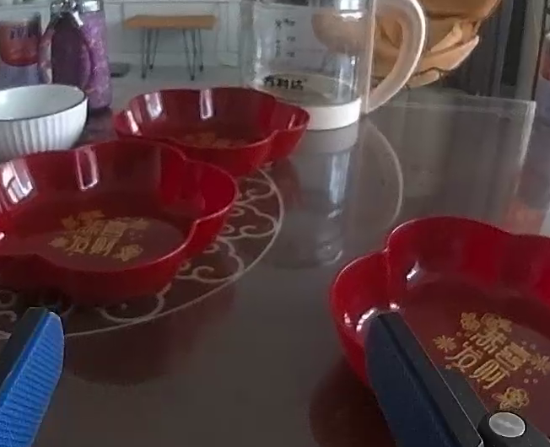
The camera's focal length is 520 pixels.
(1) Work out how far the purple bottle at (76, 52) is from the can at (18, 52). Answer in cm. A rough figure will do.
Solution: 7 centimetres
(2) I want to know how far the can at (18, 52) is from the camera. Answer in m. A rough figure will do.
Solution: 0.52 metres
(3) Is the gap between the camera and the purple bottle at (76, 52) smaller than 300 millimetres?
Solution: no
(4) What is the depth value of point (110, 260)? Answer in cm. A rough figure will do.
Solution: 32 centimetres
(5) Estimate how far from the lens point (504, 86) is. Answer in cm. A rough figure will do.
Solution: 246 centimetres
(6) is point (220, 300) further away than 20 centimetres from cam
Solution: yes
